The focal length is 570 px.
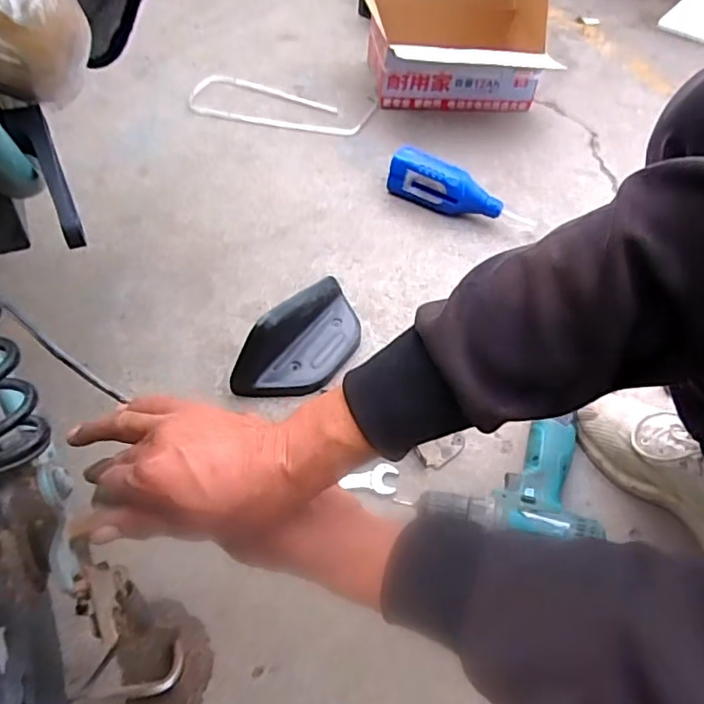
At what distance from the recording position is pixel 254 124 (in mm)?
1041

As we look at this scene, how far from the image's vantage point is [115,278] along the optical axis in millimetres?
794

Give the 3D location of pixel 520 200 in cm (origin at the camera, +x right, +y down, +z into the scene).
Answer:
(28.7, -26.0, 95.5)

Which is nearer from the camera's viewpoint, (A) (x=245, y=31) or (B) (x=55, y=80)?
(B) (x=55, y=80)

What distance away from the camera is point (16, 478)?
0.288 metres

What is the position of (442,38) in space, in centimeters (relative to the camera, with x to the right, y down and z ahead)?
(20.0, -68.8, 121.6)

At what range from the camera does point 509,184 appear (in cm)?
96.9

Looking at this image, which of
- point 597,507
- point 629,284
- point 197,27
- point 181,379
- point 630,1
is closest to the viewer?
point 629,284

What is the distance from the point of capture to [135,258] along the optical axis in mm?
821

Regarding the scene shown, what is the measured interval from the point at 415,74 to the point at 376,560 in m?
0.943

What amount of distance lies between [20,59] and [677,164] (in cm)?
43.8

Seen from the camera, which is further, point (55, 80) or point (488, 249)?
point (488, 249)

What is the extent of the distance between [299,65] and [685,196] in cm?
105.9

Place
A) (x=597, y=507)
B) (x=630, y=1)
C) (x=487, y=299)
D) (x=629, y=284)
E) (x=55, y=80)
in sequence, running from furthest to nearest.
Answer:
(x=630, y=1) → (x=597, y=507) → (x=55, y=80) → (x=487, y=299) → (x=629, y=284)

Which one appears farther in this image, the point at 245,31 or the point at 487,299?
the point at 245,31

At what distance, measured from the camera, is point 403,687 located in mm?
514

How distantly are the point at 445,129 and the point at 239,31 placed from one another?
1.733 feet

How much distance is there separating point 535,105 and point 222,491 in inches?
41.73

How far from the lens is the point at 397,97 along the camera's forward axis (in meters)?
1.077

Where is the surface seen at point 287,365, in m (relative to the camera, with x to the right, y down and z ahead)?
(-0.078, 0.015, 0.707)

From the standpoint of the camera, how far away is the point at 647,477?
0.621 meters

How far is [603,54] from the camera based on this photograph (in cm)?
127.2

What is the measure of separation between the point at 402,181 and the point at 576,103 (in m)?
0.512
